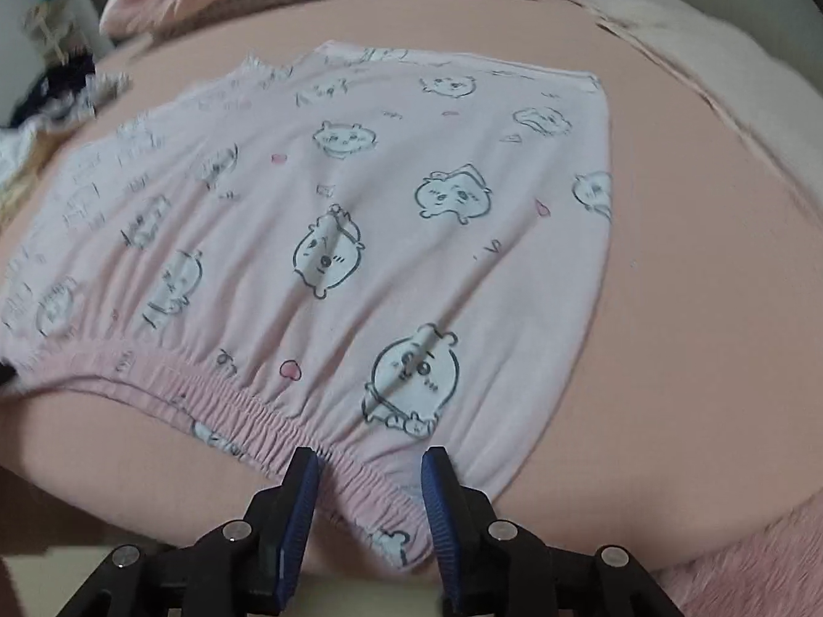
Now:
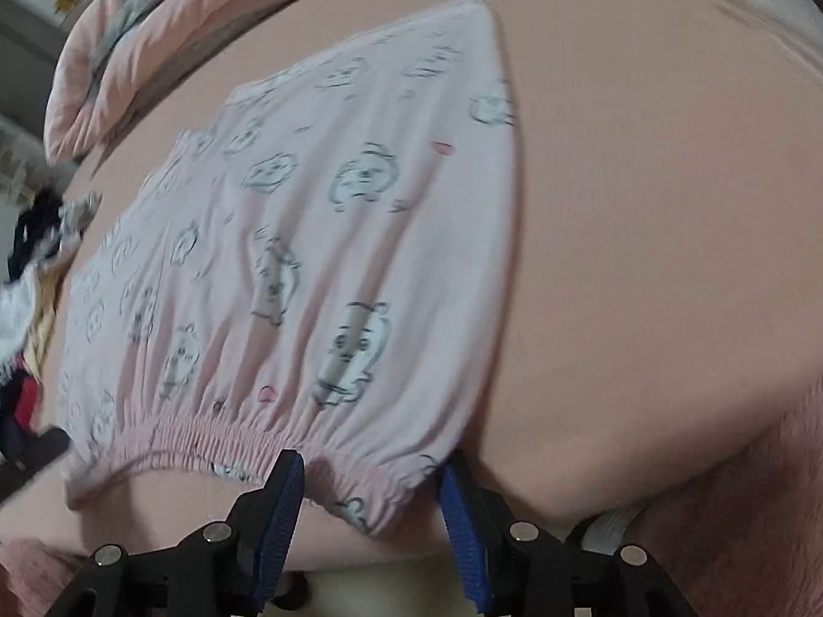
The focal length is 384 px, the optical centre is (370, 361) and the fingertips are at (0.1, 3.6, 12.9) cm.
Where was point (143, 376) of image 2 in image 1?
[127, 288]
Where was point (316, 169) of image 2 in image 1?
[401, 161]
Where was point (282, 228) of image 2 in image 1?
[348, 201]
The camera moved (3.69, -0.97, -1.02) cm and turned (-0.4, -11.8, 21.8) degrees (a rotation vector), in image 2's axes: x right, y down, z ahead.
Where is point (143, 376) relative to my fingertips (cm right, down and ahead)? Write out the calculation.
Same point in image 1: (127, 288)
Lens distortion: too large to triangulate
Depth by eye ≈ 21.1 cm
Right of the camera ≈ -14.2 cm
Down from the camera ≈ 1.0 cm
Offset = (right, down, depth) − fingertips = (-14.2, 1.0, 21.1) − (0.1, 3.6, 12.9) = (-14.3, -2.6, 8.2) cm
If I closed now, would that point be between the fingertips? no
